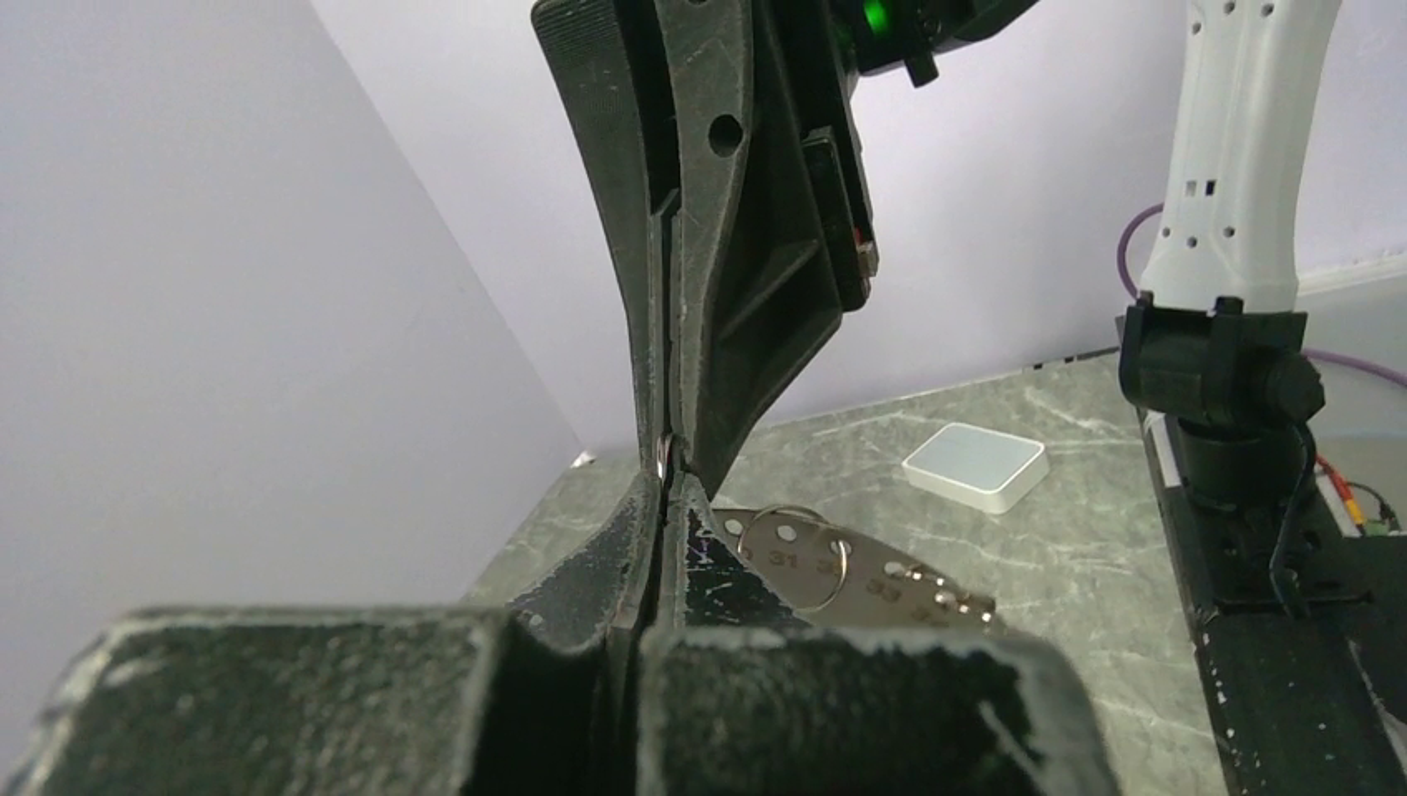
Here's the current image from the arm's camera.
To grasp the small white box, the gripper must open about 10.5 cm.
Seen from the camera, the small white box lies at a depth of 59.1 cm.
